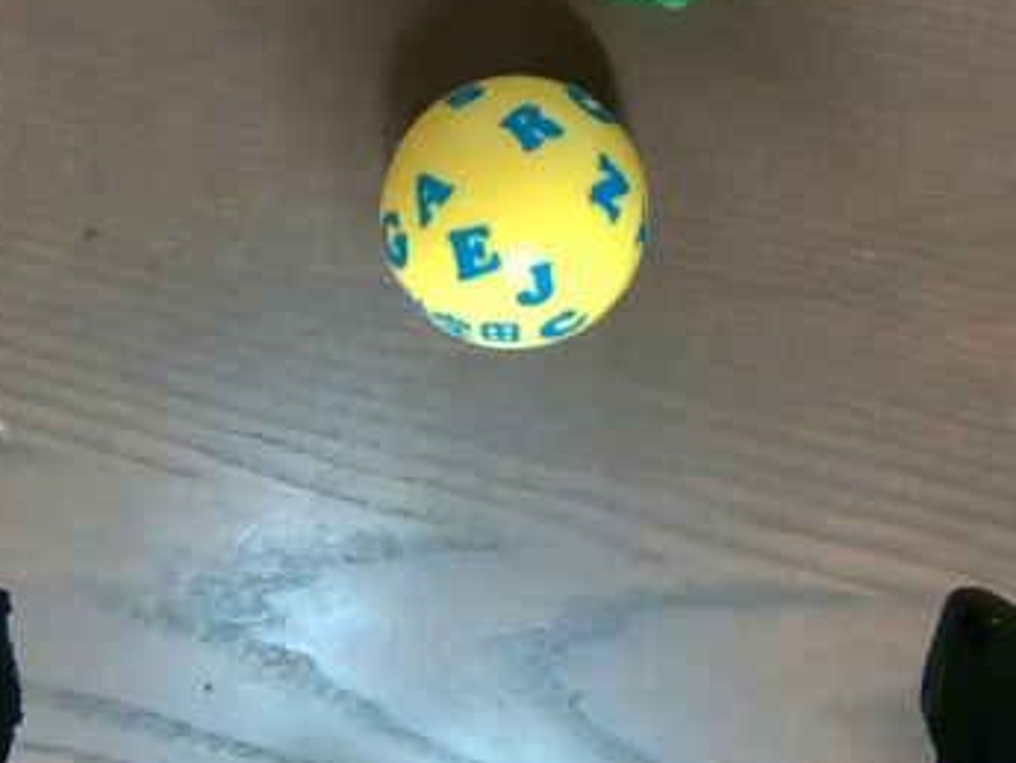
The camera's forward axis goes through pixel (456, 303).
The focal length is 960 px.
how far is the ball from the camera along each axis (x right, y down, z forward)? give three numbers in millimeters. (12, -20, 208)
